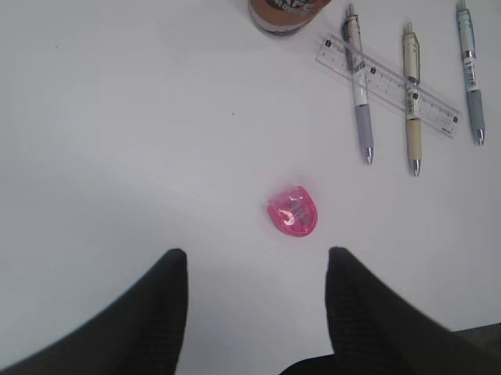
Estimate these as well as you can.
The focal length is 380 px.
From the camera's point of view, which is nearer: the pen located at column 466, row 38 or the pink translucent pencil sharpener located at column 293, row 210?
Looks like the pink translucent pencil sharpener.
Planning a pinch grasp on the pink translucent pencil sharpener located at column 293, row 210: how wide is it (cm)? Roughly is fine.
That'd be about 4 cm.
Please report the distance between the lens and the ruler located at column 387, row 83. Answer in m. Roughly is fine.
Around 0.37 m.
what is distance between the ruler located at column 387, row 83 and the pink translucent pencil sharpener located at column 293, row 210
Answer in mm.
It's about 154 mm.
